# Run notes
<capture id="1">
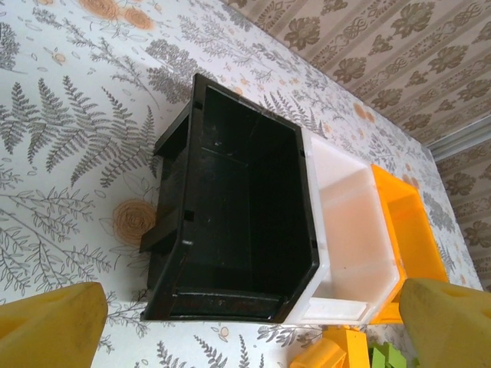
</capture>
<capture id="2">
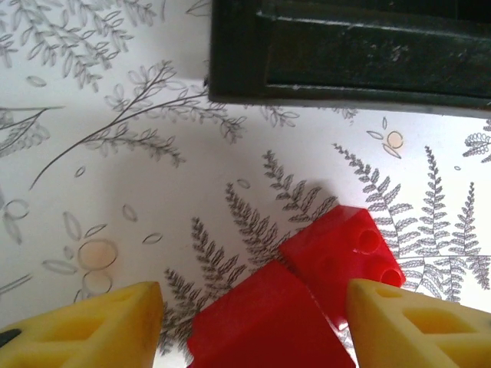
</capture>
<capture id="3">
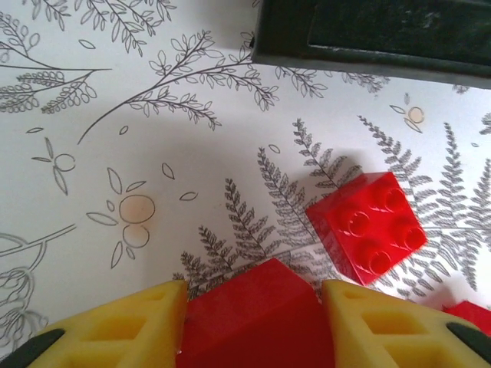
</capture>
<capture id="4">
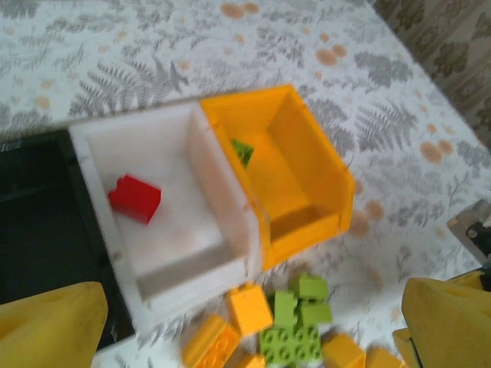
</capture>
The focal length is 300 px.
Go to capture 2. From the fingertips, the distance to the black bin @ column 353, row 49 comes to 3.0 inches.
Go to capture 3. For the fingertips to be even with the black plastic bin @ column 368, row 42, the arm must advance 1.3 inches.
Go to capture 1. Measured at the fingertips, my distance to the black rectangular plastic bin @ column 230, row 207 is 8.3 inches.
